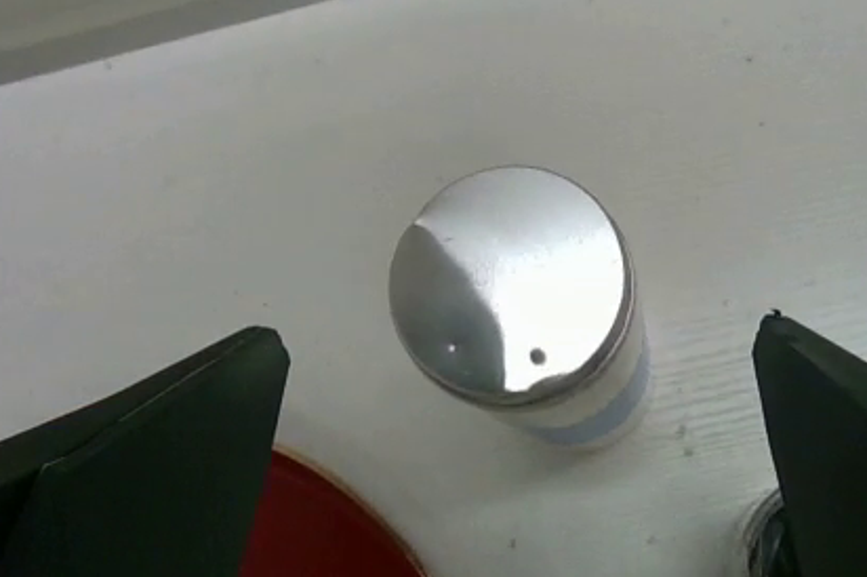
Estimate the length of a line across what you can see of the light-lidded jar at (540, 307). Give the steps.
Physical size ≈ 5.6 cm
Edges: (399, 332), (635, 292)
Size in the image = sqrt((635 - 399)^2 + (332 - 292)^2) = 239 px
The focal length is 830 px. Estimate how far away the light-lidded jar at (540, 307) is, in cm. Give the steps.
Distance = focal length * physical size / size in the image = 830 * 5.6 / 239 = 19.4 cm
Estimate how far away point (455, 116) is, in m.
0.386
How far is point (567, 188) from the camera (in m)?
0.202
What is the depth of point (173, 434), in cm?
10.6
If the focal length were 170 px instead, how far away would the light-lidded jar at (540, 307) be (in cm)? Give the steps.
Distance = focal length * physical size / size in the image = 170 * 5.6 / 239 = 4.0 cm
